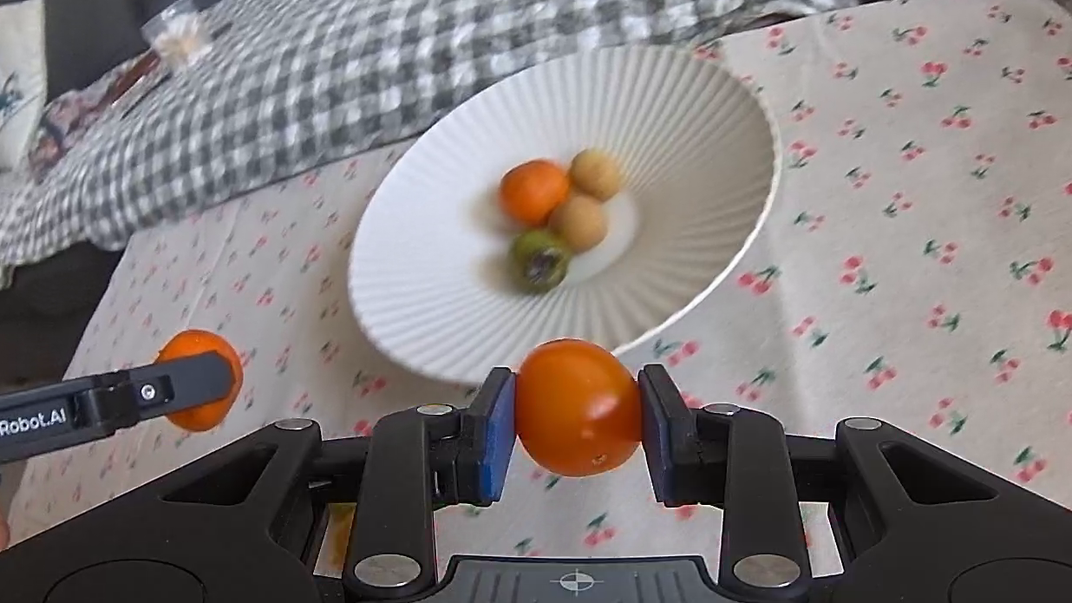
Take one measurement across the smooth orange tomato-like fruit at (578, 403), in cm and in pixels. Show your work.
Real size: about 3.0 cm
Opposite edges: (578, 339), (578, 477)
Size in pixels = 477 - 339 = 138 px
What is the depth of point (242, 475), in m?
0.077
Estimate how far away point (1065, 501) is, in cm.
15.7
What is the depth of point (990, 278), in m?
0.225
